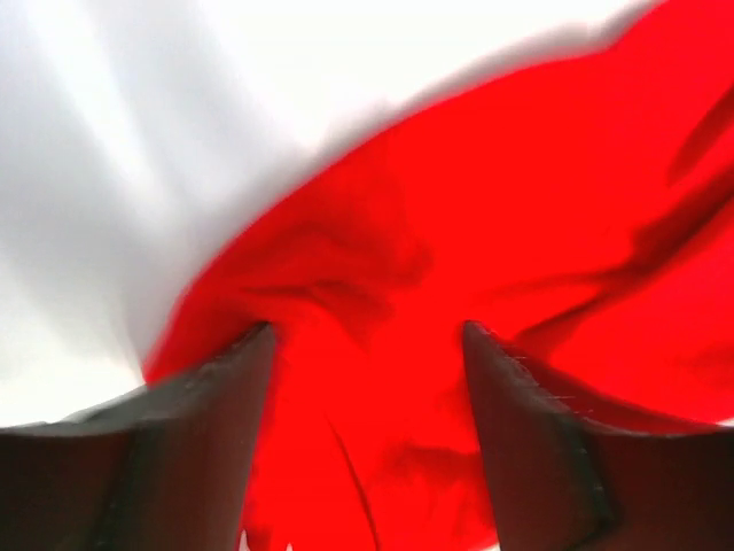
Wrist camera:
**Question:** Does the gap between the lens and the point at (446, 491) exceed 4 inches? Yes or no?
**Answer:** Yes

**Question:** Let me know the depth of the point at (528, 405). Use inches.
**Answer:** 3.2 inches

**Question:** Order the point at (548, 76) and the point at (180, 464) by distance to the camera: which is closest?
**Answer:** The point at (180, 464)

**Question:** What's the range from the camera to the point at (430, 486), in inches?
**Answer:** 8.0 inches

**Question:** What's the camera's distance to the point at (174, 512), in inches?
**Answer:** 2.7 inches

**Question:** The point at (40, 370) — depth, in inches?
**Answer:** 5.0 inches

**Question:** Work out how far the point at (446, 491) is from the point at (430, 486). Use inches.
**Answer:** 0.4 inches

